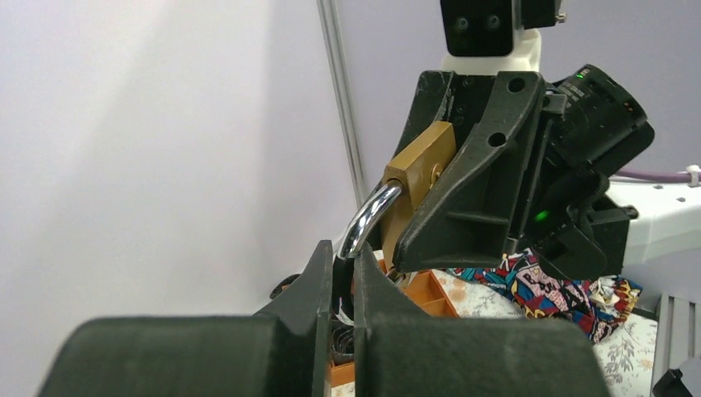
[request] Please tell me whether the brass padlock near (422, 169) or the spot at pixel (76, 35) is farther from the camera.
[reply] the spot at pixel (76, 35)
